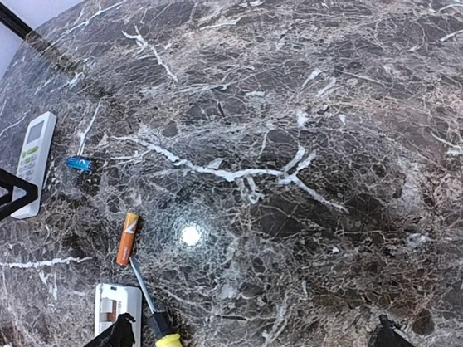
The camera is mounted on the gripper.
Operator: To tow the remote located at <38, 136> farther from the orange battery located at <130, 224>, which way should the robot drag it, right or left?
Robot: left
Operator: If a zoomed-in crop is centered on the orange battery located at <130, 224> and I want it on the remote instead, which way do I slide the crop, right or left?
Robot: left
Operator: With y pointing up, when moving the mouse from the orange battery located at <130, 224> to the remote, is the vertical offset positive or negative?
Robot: positive
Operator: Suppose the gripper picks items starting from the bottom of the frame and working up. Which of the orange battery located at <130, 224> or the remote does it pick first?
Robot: the orange battery
